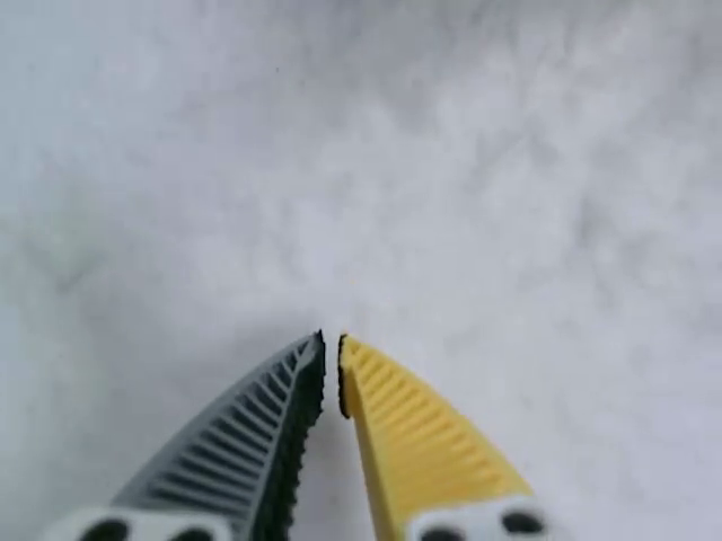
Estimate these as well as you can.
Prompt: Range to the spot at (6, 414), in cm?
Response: 17.2

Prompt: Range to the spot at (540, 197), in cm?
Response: 14.5

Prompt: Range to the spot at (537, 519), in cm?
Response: 7.7

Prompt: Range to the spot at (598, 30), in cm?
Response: 14.8

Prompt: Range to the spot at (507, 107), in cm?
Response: 15.1

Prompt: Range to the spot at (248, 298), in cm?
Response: 16.0

